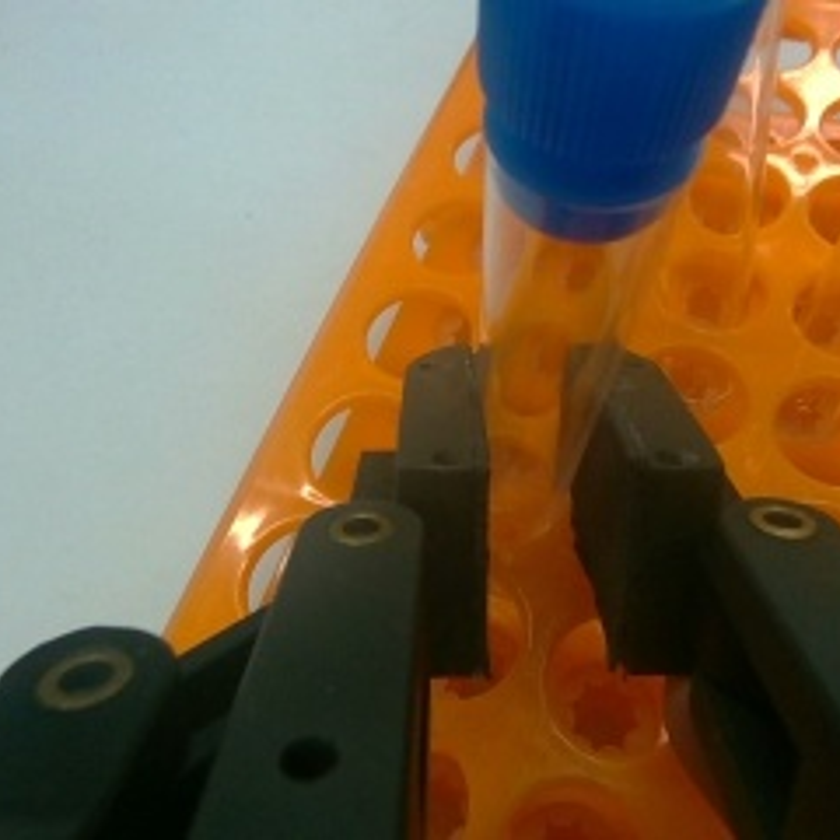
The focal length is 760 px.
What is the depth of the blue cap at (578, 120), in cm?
5.3
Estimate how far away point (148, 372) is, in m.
0.192
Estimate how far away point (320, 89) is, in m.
0.242
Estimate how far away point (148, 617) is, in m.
0.159
